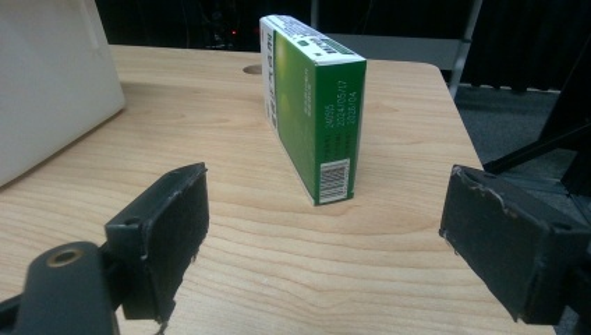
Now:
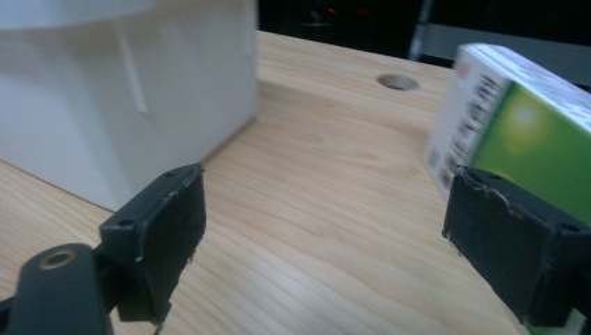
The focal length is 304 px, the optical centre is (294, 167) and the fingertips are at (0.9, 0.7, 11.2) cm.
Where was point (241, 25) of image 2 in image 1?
[82, 23]
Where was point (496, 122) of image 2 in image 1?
[275, 62]
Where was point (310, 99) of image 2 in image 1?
[179, 90]
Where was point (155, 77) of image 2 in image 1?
out of view
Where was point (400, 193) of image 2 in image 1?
[243, 139]
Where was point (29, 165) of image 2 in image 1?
out of view
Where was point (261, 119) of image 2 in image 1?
[130, 110]
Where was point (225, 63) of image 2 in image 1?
[72, 56]
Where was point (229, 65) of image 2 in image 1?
[78, 58]
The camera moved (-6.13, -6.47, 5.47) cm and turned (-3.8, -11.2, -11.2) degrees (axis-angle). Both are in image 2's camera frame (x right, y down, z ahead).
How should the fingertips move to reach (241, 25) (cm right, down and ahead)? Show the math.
Match in image 1: (82, 23)
Lens distortion: small
Without the rotation = (82, 23) rotated by (3.8, 11.2, 11.2) degrees = (185, -18)
Shift in x = 185 - 241 = -56 px
Pixels from centre = 185 - 294 = -109 px
Depth = (focal length · move right - pixels from centre · move ahead) / shift = (304 · (-6.13) - (-109) · 5.47) / (-56) = (-1863.52 - (-596.23)) / (-56) = -1267.29 / (-56) = 22.6 cm
Right of the camera = (x - centre x) · depth / focal length = (241 - 294) · 22.6 / 304 = -3.9 cm
Down from the camera = (y - centre y) · depth / focal length = (25 - 167) · 22.6 / 304 = -10.6 cm
From the fingertips = (right, down, depth) - fingertips = (-3.9, -10.6, 22.6) - (0.9, 0.7, 11.2) = (-4.8, -11.3, 11.4) cm
If I closed now, would that point be between the fingertips? no
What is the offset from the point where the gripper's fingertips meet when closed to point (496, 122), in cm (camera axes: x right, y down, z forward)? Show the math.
Match in image 1: (275, 62)
Lens distortion: small
Without the rotation = (275, 62) rotated by (3.8, 11.2, 11.2) degrees = (358, 41)
Shift in x = 358 - 496 = -138 px
Pixels from centre = 358 - 294 = 64 px
Depth = (focal length · move right - pixels from centre · move ahead) / shift = (304 · (-6.13) - 64 · 5.47) / (-138) = (-1863.52 - 350.08) / (-138) = -2213.6 / (-138) = 16.0 cm
Right of the camera = (x - centre x) · depth / focal length = (496 - 294) · 16.0 / 304 = 10.6 cm
Down from the camera = (y - centre y) · depth / focal length = (122 - 167) · 16.0 / 304 = -2.4 cm
From the fingertips = (right, down, depth) - fingertips = (10.6, -2.4, 16.0) - (0.9, 0.7, 11.2) = (9.7, -3.1, 4.8) cm
If I closed now, would that point be between the fingertips? no
